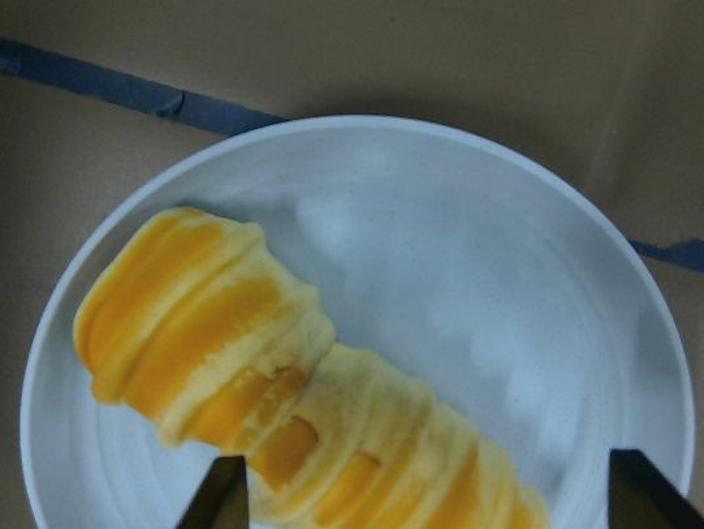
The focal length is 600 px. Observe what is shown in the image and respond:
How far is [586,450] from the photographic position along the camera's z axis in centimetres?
20.0

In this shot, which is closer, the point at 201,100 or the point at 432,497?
the point at 432,497

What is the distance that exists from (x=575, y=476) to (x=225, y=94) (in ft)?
0.556

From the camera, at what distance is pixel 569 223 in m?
0.173

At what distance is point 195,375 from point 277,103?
3.35 inches

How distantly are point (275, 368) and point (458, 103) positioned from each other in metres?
0.096

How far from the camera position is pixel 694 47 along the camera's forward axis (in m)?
0.177

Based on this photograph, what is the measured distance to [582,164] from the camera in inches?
7.32

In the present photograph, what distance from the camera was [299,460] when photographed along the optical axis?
6.24 inches

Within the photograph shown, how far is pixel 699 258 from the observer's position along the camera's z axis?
0.624 ft

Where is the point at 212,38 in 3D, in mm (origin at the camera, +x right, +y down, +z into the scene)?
(-42, -69, 183)

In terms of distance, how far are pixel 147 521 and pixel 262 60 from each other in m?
0.156

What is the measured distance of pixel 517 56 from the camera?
0.180 metres

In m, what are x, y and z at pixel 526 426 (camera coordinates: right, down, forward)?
(0.059, 0.054, 0.201)

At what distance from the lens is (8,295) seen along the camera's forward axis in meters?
0.202

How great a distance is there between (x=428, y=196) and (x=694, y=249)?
9.0cm

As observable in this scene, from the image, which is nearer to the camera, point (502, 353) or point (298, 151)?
point (298, 151)

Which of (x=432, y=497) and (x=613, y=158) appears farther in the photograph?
(x=613, y=158)

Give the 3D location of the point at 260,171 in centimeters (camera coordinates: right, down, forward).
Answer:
(-2.6, -2.7, 17.5)

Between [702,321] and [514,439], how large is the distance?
0.074 m

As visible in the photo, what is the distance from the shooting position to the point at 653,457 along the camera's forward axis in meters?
0.189
